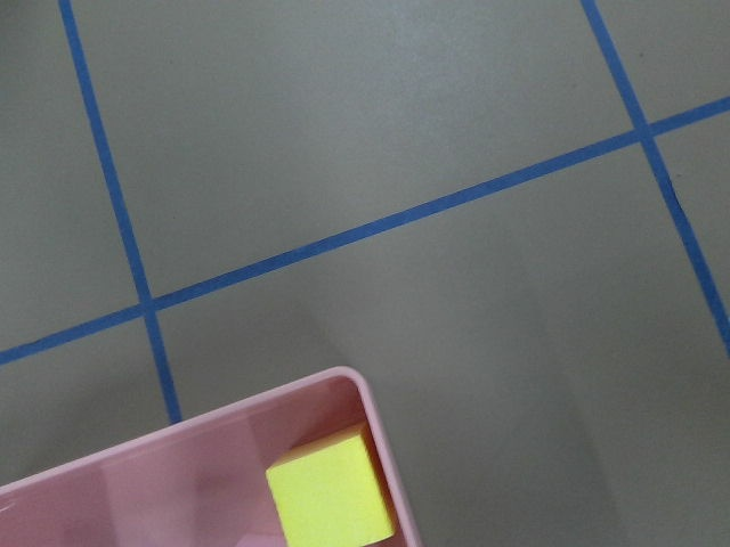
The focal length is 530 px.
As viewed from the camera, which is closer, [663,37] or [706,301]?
[706,301]

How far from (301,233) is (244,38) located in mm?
170

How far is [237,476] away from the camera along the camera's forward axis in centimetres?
38.5

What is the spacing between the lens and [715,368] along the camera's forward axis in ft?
1.20

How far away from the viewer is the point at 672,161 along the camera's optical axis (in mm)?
385

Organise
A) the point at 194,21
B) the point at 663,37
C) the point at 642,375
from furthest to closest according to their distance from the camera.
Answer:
1. the point at 194,21
2. the point at 663,37
3. the point at 642,375

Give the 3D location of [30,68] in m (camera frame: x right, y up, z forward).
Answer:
(-0.284, 0.172, 0.444)

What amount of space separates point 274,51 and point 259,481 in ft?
1.09

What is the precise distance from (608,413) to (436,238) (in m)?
0.17

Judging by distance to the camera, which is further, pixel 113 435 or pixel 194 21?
pixel 194 21

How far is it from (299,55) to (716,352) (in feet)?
1.25

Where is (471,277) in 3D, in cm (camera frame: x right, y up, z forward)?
(7.8, -0.4, 38.8)

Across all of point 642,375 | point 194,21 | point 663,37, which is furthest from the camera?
point 194,21

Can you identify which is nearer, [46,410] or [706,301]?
[706,301]

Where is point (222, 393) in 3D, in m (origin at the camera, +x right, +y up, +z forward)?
(-0.107, -0.092, 0.395)

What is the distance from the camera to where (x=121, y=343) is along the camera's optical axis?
0.41 m

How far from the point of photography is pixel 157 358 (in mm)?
403

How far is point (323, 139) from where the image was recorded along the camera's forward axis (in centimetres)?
41.2

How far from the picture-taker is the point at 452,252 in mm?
392

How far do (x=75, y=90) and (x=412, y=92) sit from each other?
0.916 feet

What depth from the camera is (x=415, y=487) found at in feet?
1.22

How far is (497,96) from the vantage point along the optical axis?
0.40 meters

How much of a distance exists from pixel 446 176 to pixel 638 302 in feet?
0.54
